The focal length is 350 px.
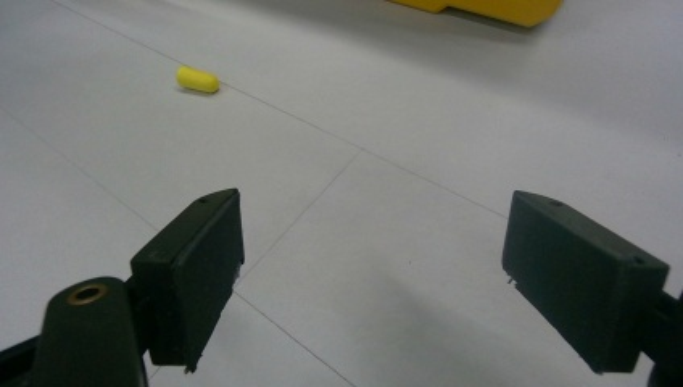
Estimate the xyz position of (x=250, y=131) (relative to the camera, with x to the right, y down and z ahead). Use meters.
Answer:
(-0.050, -0.034, 0.193)

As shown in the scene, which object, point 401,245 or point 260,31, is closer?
point 401,245

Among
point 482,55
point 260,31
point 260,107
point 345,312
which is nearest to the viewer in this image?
point 345,312

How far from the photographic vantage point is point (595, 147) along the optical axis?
0.179 m

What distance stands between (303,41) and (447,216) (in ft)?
0.546

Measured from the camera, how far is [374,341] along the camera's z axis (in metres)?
0.125

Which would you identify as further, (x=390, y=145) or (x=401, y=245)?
(x=390, y=145)

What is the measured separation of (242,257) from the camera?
0.101 m

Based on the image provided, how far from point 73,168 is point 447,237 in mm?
189

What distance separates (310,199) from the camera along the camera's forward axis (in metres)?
0.164

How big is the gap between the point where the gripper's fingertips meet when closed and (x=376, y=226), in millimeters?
43

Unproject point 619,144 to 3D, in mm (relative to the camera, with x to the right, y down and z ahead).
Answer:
(145, -25, 181)

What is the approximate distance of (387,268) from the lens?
0.142m

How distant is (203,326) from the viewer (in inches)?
2.92

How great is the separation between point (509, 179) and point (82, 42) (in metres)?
0.302

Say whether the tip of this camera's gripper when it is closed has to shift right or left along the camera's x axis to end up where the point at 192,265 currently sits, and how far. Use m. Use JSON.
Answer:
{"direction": "left", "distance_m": 0.038}

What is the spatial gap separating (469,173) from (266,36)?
176mm

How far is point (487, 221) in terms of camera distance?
15.4cm

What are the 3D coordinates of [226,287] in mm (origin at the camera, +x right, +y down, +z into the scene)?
(-29, 24, 88)

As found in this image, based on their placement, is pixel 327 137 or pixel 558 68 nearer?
pixel 327 137

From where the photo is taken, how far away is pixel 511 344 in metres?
0.123

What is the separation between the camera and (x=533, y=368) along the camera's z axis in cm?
11.9

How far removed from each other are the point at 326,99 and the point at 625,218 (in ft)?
0.524

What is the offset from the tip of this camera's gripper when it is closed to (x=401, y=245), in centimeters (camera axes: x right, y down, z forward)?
(1.7, 1.6, 3.6)

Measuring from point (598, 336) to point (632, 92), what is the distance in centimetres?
20.3

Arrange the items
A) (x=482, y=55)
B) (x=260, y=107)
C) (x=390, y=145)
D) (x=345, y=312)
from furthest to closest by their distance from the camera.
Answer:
(x=482, y=55) > (x=260, y=107) > (x=390, y=145) > (x=345, y=312)

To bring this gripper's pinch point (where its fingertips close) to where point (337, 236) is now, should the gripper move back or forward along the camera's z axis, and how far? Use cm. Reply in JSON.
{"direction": "forward", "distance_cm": 3.9}
